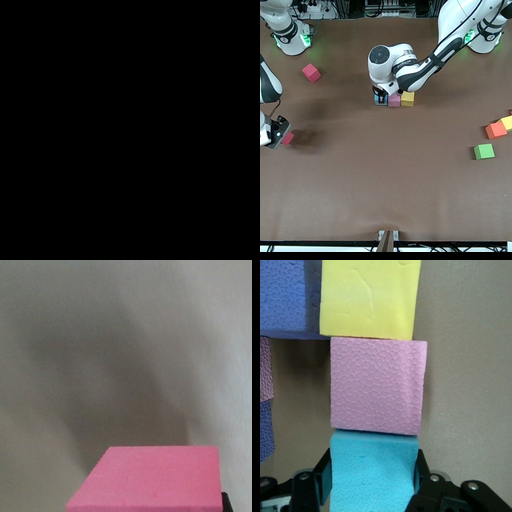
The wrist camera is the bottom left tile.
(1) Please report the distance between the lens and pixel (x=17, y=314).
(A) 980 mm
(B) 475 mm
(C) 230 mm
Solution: C
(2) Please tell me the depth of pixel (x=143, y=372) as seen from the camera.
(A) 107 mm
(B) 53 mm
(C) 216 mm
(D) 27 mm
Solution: C
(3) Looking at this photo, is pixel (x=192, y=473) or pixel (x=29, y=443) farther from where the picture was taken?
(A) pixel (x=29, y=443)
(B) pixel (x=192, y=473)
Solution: A
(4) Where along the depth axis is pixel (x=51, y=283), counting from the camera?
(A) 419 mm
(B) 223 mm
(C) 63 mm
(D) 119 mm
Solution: B
